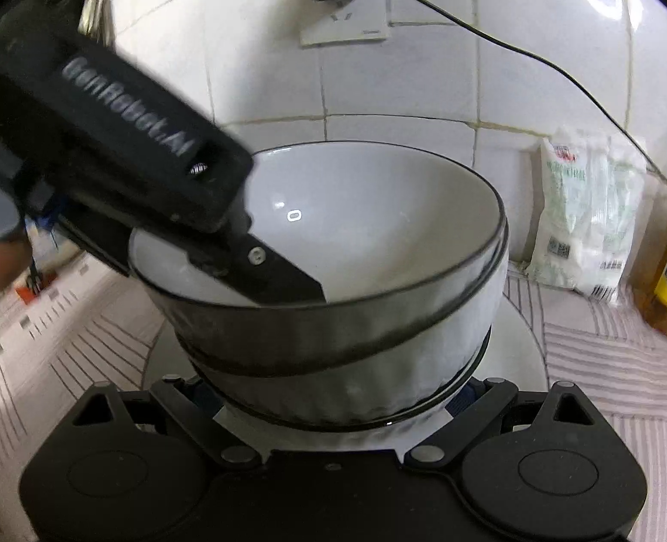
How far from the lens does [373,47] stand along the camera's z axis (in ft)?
0.791

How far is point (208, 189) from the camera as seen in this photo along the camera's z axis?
7.0 centimetres

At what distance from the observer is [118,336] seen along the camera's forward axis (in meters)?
0.228

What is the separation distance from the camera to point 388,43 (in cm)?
23.4

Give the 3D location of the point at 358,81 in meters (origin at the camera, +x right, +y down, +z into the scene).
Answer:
(0.024, -0.183, 0.266)

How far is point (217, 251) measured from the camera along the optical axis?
3.50 inches

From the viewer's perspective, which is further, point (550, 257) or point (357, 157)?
point (550, 257)

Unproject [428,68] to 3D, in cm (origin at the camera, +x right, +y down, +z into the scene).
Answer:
(8.5, -18.3, 23.5)

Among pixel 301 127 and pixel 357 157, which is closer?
pixel 357 157

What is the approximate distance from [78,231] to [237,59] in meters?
0.286

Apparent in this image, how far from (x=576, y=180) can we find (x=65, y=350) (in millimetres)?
475

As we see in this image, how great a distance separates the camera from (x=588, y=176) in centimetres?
18.9

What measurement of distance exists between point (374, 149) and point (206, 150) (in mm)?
91

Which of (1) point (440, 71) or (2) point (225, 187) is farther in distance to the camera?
(1) point (440, 71)

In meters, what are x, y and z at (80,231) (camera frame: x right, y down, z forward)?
(-0.117, -0.021, 0.112)

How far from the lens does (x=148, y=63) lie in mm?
329

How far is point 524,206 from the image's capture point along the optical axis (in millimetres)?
263

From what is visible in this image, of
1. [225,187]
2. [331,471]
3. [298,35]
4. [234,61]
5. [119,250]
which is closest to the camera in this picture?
[331,471]

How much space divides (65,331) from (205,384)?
10.65 inches

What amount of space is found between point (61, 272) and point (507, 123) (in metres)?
0.568

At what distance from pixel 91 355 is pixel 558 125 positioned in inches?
18.08

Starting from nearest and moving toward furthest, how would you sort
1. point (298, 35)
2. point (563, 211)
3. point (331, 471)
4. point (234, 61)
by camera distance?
1. point (331, 471)
2. point (563, 211)
3. point (298, 35)
4. point (234, 61)

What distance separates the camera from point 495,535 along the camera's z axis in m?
0.032
